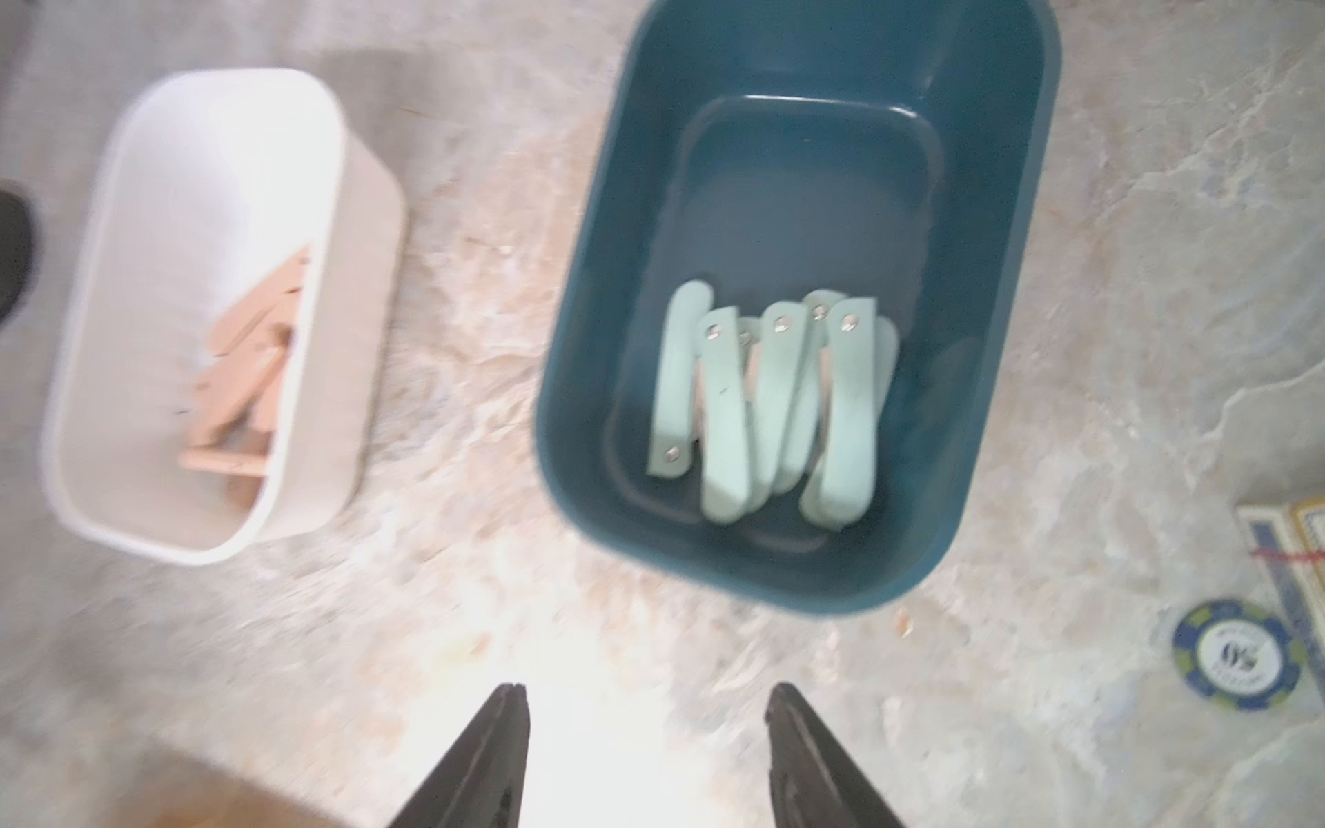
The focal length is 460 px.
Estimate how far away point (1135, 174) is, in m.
0.216
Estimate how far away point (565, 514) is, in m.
0.195
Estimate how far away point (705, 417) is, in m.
0.235
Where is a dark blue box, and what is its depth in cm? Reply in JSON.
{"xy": [609, 288], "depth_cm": 23.8}
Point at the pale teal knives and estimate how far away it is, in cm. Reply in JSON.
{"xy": [724, 409], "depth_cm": 22.8}
